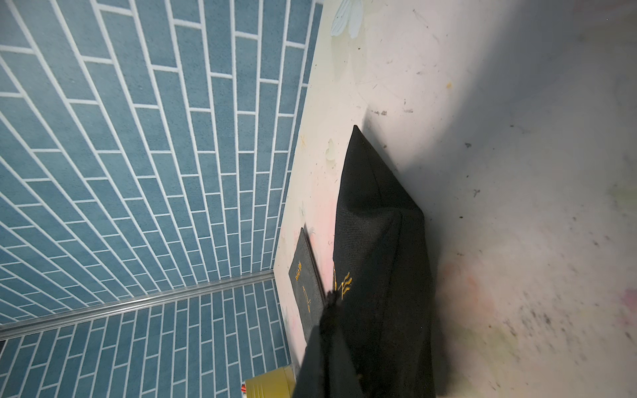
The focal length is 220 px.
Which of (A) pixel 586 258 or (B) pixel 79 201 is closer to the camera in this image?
(A) pixel 586 258

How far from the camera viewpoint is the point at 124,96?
364mm

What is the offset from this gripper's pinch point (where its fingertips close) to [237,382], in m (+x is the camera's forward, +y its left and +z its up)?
(0.657, 0.285, -0.502)

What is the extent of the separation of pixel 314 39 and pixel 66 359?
1076 millimetres

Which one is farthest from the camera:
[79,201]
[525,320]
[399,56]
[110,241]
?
[110,241]

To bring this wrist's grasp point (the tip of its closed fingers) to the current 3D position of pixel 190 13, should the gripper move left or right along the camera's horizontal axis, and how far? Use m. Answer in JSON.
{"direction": "left", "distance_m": 0.188}

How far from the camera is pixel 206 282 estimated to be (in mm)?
889

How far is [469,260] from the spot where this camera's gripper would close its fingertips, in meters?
0.13

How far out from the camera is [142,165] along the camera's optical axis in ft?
1.50

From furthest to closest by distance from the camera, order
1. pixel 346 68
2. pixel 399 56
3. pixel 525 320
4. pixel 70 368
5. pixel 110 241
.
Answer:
pixel 70 368
pixel 110 241
pixel 346 68
pixel 399 56
pixel 525 320

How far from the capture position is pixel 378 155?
0.24 metres

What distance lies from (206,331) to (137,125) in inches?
27.62

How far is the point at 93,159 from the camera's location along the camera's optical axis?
418 millimetres

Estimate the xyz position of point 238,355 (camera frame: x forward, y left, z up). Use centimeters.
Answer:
(79.7, 29.4, -49.7)

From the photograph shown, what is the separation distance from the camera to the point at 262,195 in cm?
64.1

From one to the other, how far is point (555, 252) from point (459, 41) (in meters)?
0.14

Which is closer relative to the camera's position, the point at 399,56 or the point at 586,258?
the point at 586,258

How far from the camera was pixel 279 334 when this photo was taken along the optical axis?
86.8 centimetres

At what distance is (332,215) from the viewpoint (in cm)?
37.4

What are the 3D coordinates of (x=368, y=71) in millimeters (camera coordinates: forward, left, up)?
(258, -55, 144)

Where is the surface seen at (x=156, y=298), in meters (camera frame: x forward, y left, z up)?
(0.819, 0.604, -0.315)

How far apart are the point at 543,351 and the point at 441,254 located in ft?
0.25

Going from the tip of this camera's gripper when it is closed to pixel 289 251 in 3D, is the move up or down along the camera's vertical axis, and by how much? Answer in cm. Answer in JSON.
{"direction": "down", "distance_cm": 7.6}

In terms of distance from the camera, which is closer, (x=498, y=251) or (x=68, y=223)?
(x=498, y=251)

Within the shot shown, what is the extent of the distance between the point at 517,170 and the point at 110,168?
2.032 feet

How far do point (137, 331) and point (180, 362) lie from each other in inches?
7.22

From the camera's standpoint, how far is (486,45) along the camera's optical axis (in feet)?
0.48
